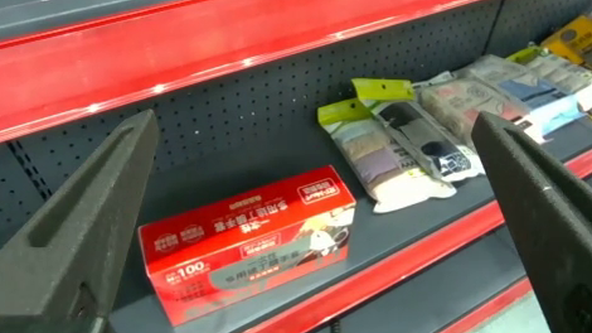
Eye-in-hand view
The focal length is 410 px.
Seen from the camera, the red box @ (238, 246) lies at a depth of 0.441 m.
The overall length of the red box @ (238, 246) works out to 0.236 m.
